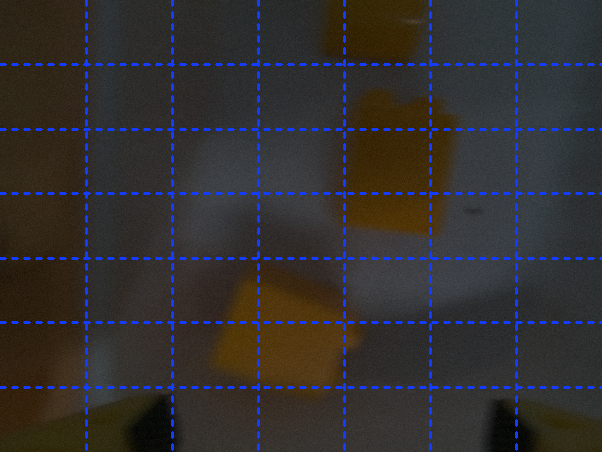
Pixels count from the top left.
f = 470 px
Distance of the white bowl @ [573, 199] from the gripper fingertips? Around 13.4 centimetres
